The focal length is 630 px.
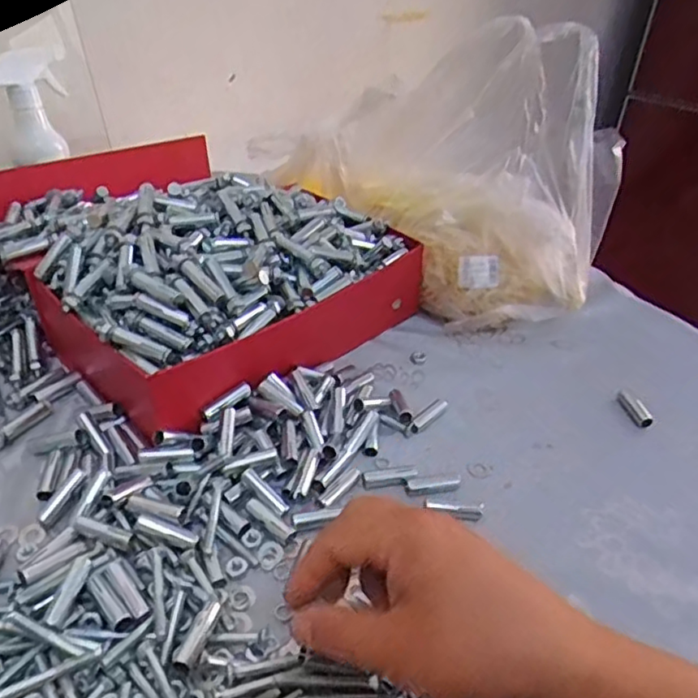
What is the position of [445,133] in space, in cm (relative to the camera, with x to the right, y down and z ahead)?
(10.0, -22.5, 65.5)

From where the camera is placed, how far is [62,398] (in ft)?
1.655

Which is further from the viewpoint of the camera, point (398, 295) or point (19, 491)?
point (398, 295)

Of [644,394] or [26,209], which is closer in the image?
[644,394]

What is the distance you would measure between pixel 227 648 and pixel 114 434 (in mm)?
186

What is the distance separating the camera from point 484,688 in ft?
0.853

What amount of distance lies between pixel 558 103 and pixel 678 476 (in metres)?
0.352

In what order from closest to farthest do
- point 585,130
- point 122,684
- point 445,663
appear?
point 445,663, point 122,684, point 585,130

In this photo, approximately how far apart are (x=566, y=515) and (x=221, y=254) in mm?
325

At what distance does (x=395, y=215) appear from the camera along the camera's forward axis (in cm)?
64.1

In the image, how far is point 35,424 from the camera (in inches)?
18.95

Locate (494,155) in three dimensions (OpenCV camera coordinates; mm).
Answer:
(145, -193, 626)

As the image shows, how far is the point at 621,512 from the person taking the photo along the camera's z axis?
450 mm

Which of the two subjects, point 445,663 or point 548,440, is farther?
point 548,440

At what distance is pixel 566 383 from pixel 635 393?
0.057m

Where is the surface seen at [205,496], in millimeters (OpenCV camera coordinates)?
(-97, 100, 425)

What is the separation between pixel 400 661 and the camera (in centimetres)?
27.1

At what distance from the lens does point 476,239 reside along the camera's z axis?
59.2 cm

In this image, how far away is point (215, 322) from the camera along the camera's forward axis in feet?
1.513

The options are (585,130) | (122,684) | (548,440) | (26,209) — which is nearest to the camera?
(122,684)

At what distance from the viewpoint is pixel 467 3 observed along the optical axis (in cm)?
110.5

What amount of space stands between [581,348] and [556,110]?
227mm

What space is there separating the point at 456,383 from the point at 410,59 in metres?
0.755
